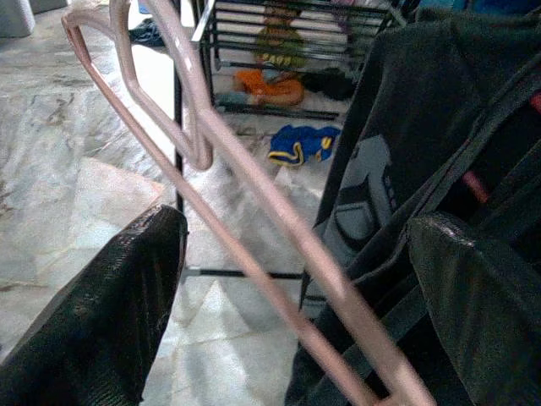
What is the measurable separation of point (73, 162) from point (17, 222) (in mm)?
261

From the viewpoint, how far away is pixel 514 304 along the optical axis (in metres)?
0.06

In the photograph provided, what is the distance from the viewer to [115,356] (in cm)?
6.3

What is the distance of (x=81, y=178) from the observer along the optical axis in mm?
1088

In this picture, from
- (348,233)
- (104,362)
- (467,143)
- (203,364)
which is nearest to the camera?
(104,362)

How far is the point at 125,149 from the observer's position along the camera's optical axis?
1.20 metres

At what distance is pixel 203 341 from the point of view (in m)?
0.79

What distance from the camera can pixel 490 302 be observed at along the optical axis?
6.9 centimetres

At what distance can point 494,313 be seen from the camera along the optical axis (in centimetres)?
6.8

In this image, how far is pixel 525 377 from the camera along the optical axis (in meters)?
0.07

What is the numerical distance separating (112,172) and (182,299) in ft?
1.72

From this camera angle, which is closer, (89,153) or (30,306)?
(30,306)

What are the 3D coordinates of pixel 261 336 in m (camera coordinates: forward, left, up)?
(0.809, 0.019, -0.319)

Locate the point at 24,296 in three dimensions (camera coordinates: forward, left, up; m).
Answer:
(0.824, 0.586, -0.229)

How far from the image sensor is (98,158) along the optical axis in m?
1.16

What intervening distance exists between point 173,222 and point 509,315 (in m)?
0.08

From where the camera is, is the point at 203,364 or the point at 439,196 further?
the point at 203,364

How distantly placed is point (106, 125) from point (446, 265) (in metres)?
1.39

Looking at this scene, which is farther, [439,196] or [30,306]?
[30,306]

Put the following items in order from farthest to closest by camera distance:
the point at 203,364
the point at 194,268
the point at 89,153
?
1. the point at 89,153
2. the point at 194,268
3. the point at 203,364

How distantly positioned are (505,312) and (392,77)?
0.26 m

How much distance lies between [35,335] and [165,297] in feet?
0.10

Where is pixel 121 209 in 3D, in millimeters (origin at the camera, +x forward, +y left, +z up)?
(1020, 440, -26)
